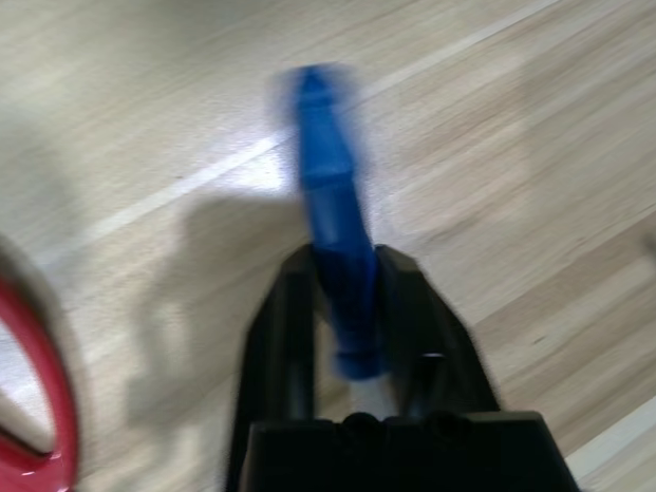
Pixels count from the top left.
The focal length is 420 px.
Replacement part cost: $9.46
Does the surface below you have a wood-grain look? Yes, the surface has a wood-grain look.
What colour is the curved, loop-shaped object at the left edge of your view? Red
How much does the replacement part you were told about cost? $9.46
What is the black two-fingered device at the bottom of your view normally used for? Gripping and holding things
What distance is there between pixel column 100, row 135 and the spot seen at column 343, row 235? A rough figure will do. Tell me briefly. Roughly 8 cm in a straight line.
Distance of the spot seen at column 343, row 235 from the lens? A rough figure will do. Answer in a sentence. It's about 12 cm away.
